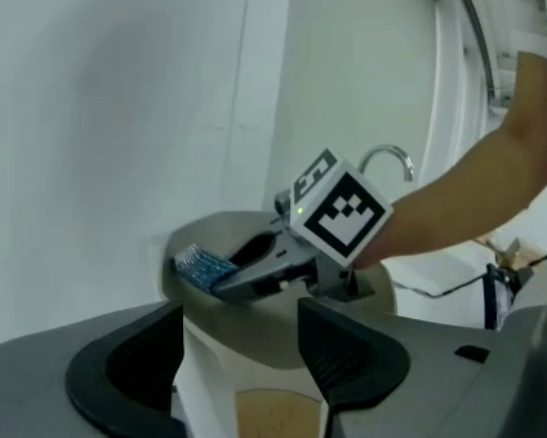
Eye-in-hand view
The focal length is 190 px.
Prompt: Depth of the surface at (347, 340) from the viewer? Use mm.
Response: 62

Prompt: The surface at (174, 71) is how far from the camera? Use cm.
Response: 24.7

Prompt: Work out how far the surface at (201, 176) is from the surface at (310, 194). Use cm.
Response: 26.5

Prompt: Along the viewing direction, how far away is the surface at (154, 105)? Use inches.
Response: 10.0

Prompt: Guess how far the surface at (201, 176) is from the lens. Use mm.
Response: 349

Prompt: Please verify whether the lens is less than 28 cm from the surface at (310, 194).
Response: yes

